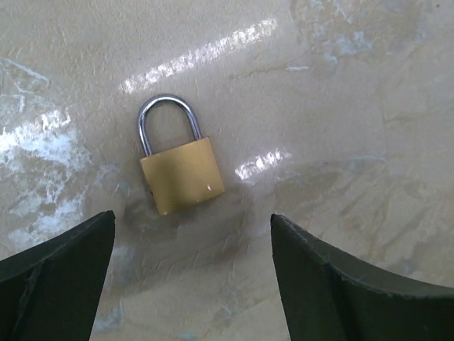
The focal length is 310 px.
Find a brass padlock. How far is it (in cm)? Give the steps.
Position in the image: (183, 176)
Edges: (156, 96), (192, 204)
Span in the image = √((192 − 156)² + (204 − 96)²) = 114 px
Real span ≈ 5.7 cm
Distance = focal length × real span / span in the image = 310 × 5.7 / 114 = 15.5 cm
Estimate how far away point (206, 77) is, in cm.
15.7
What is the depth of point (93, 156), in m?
0.156
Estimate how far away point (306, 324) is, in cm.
9.7
